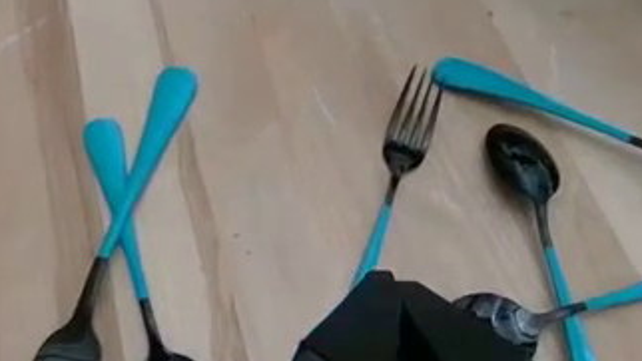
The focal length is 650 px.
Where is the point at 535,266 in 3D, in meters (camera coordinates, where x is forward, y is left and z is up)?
(0.299, -0.100, -0.040)

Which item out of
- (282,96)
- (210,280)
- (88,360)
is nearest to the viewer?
(88,360)

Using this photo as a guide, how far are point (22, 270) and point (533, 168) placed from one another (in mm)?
236

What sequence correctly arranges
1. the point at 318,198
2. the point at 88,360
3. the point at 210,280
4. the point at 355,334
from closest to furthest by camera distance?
1. the point at 355,334
2. the point at 88,360
3. the point at 210,280
4. the point at 318,198

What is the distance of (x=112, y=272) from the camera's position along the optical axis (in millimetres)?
276

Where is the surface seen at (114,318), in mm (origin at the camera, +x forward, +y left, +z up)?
(265, 84, -56)

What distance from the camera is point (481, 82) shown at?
348 millimetres

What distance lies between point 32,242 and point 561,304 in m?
0.233

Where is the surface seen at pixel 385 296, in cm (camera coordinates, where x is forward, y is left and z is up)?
(9.3, -0.9, -1.7)

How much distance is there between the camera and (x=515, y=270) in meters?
0.296

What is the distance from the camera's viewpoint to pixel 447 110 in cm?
34.2

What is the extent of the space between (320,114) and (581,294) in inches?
5.99

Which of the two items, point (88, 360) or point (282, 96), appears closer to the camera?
point (88, 360)

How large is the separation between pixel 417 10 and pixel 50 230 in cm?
23.3

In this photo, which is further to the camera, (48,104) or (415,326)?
(48,104)

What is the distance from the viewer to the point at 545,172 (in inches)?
12.32

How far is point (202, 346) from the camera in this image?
0.263 metres

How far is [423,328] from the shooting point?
8.1cm

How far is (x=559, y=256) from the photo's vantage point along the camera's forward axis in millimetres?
303

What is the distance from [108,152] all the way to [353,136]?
0.387ft

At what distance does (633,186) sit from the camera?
0.328 metres

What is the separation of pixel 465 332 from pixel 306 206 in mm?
225

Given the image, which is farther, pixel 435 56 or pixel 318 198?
pixel 435 56
